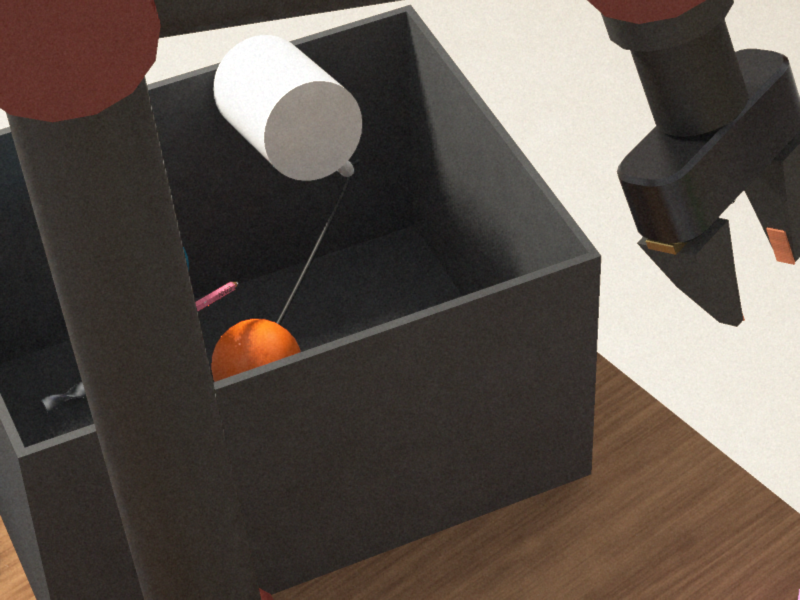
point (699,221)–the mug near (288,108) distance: 0.46 meters.
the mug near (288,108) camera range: 1.54 meters.
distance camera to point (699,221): 1.16 meters.
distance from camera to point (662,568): 1.56 meters.
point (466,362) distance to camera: 1.48 meters.
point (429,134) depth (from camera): 1.70 meters.
